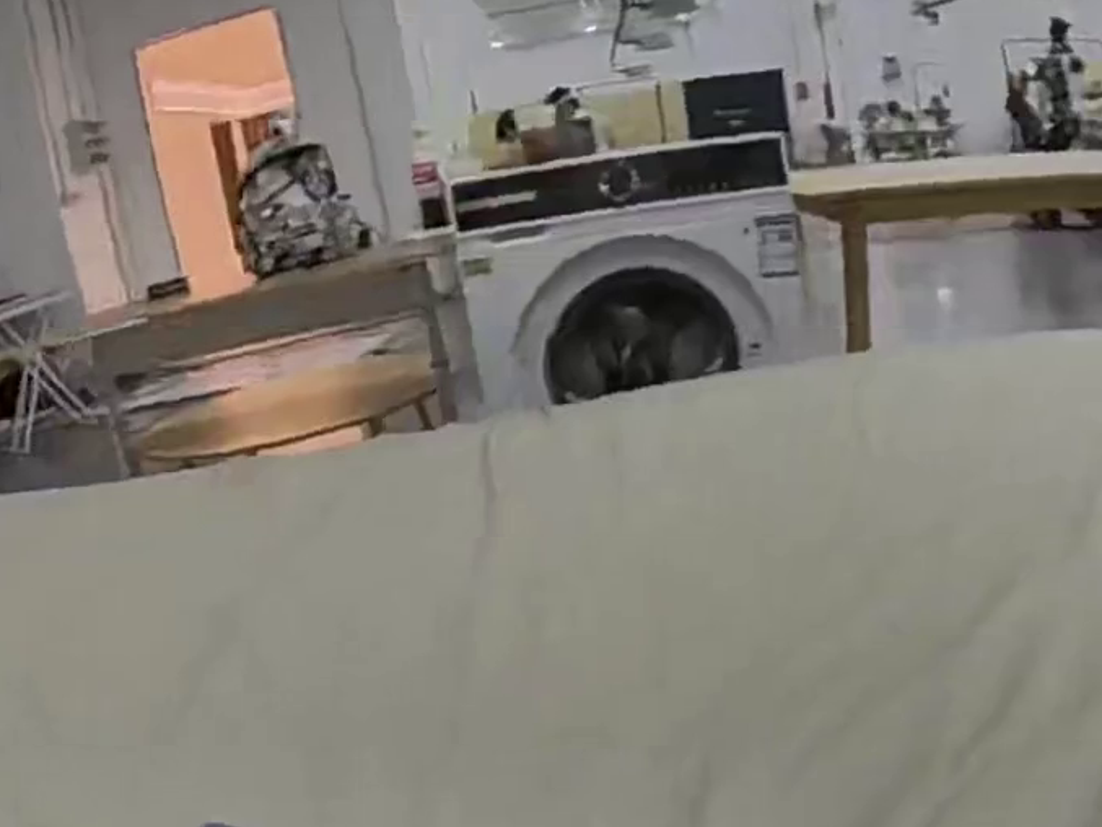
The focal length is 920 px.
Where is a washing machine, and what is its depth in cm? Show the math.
Pixel: (638, 264)
Opposite edges: (462, 297), (801, 241)
Apparent size = sqrt((801 - 462)**2 + (297 - 241)**2) = 344 px
Real size ~ 59.4 cm
Distance from the camera = focal length * real size / apparent size = 920 * 59.4 / 344 = 158.9 cm
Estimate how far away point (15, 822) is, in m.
0.467
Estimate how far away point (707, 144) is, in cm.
144.3
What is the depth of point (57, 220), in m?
5.576
